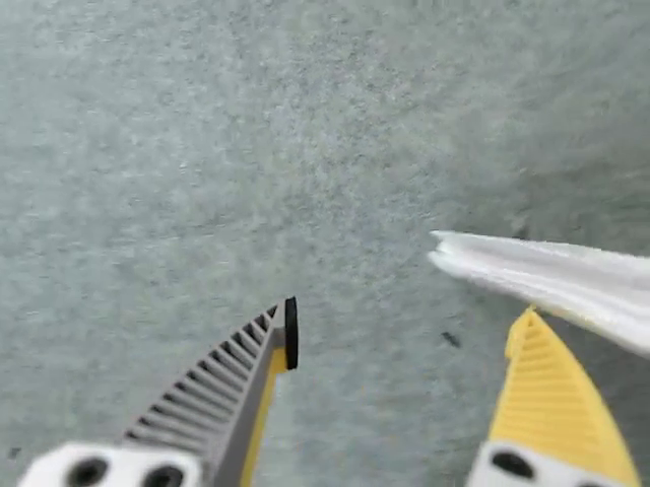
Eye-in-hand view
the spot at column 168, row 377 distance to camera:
32.8 centimeters
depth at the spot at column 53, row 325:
35.1 centimeters
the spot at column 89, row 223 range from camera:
36.4 centimeters
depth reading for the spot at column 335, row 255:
32.5 centimeters
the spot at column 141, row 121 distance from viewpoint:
37.6 centimeters
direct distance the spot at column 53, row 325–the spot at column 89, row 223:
8.2 centimeters
